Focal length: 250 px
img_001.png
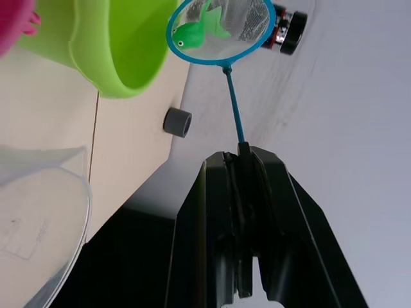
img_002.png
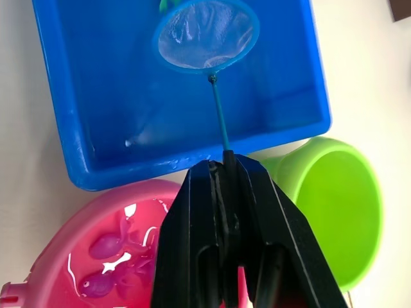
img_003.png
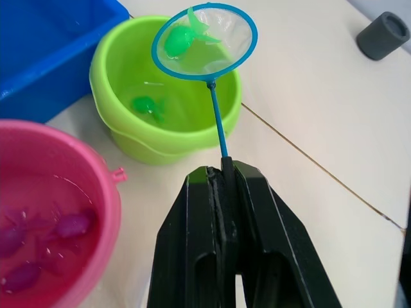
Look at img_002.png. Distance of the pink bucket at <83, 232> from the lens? Its depth is about 14.7 centimetres.
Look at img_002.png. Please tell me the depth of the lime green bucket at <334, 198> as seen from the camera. I'd say 22.9 centimetres.
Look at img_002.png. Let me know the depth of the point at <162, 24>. Looks like 16.9 centimetres.
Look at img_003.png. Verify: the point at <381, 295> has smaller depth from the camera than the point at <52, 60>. Nope
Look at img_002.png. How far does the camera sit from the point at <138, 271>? About 18.1 centimetres.
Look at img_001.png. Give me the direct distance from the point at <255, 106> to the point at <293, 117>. Straight line: 9.9 centimetres.
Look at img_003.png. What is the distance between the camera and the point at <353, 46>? The camera is 43.1 centimetres from the point at <353, 46>.
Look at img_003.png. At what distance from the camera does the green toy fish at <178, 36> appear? Close to 17.9 centimetres.
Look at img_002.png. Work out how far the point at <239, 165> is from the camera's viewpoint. 8.3 centimetres from the camera.
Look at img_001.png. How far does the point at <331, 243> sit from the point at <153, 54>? The distance is about 18.7 centimetres.
